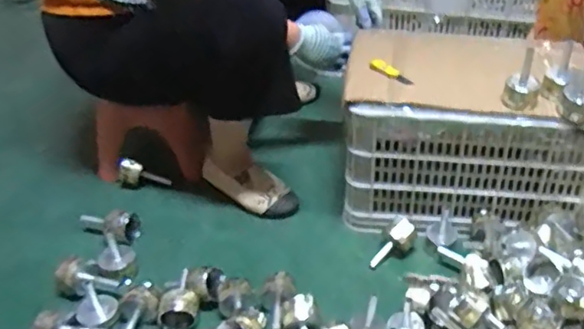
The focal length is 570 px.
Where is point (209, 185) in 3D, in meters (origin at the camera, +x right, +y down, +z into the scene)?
(-0.171, 0.047, 1.286)

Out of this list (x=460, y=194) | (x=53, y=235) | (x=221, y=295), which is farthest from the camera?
(x=53, y=235)

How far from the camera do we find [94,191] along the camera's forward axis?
1.280 m

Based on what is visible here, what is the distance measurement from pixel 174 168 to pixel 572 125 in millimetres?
833

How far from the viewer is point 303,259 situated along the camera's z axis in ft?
3.801

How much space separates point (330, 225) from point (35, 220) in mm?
613

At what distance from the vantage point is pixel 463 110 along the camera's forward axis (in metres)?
1.004

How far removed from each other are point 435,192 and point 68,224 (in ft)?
2.421

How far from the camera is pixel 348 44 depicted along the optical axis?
1260 millimetres

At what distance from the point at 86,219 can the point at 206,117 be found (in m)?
0.309

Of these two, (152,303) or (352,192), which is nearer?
(152,303)

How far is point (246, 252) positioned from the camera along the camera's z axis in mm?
1203

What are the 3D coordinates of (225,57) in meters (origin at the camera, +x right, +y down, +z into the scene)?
(-0.121, -0.205, 1.155)

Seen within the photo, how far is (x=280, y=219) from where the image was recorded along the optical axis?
3.997ft

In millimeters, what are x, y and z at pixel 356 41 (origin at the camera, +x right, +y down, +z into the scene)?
(144, -262, 1227)

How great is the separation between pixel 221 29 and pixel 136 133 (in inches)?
13.58

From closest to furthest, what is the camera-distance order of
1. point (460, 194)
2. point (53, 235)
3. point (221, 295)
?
point (221, 295), point (460, 194), point (53, 235)

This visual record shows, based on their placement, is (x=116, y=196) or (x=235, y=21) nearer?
(x=235, y=21)

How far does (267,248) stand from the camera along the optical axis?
47.14 inches

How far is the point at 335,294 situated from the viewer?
1087 millimetres

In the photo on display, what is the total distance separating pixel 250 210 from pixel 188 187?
0.157 meters

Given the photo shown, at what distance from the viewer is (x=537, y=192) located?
1.052m

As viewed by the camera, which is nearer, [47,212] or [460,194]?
[460,194]
